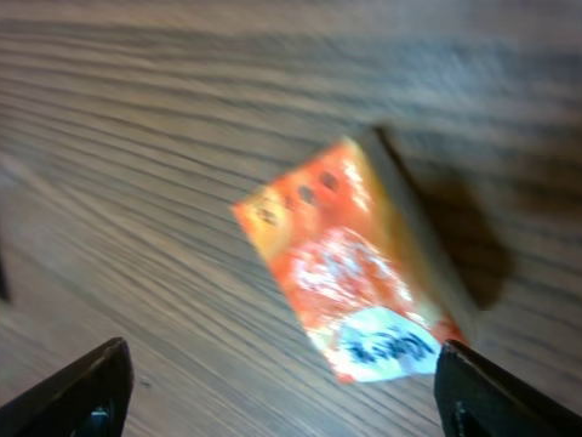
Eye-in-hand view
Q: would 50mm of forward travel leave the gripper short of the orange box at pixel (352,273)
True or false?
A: false
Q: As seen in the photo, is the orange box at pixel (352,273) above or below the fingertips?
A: above
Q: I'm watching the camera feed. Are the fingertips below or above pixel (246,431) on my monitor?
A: above
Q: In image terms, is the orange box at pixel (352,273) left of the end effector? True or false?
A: false
